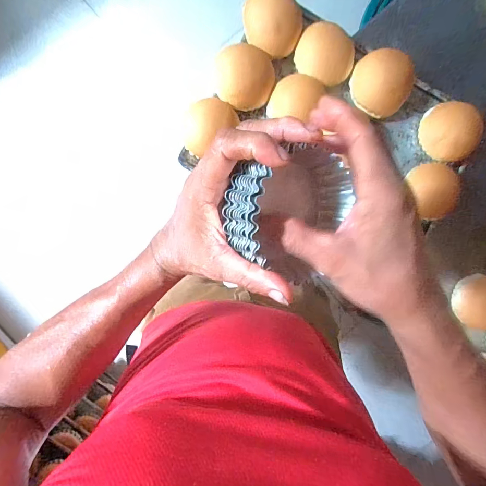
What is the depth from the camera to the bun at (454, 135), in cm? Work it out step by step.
Edges: (417, 131), (483, 131)
Physical span across the line of sight ≈ 10.9 cm
Apparent span = 483 − 417 = 66 px
Focal length ≈ 330 px
Depth = focal length × physical span ÷ apparent span = 330 × 10.9 ÷ 66 = 54.5 cm
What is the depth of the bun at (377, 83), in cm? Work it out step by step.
Edges: (381, 48), (381, 119)
Physical span across the line of sight ≈ 11.5 cm
Apparent span = 119 − 48 = 71 px
Depth = focal length × physical span ÷ apparent span = 330 × 11.5 ÷ 71 = 53.5 cm
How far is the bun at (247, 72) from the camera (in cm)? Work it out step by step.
Edges: (244, 42), (244, 111)
Physical span across the line of sight ≈ 10.6 cm
Apparent span = 111 − 42 = 69 px
Depth = focal length × physical span ÷ apparent span = 330 × 10.6 ÷ 69 = 50.7 cm
